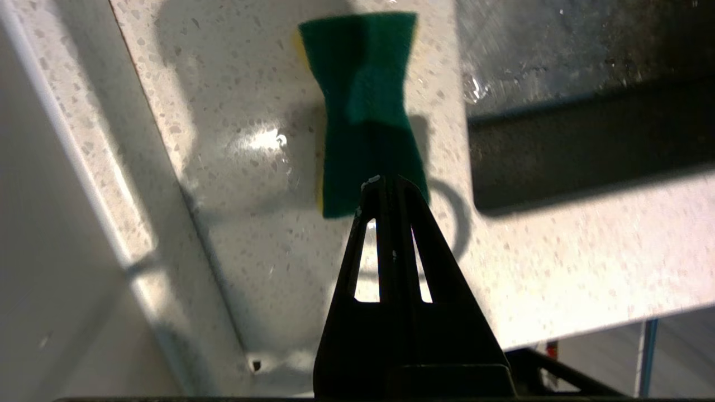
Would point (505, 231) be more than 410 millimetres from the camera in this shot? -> no
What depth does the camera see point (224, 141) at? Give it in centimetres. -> roughly 19.0 centimetres
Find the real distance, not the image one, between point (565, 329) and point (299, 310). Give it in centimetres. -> roughly 17.9 centimetres
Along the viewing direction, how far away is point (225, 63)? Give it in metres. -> roughly 0.179 metres
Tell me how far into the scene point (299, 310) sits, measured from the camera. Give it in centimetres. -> roughly 22.7 centimetres
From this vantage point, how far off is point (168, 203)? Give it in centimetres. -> roughly 18.0 centimetres
